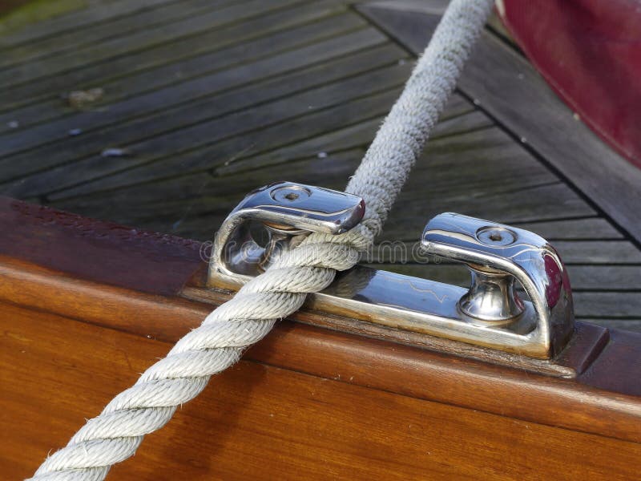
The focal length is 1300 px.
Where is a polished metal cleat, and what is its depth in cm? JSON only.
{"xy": [409, 294], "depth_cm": 58.7}
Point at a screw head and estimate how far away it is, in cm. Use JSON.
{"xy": [290, 194], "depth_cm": 58.9}
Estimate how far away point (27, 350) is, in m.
0.657
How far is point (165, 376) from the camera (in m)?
0.571
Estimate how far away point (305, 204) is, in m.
0.576
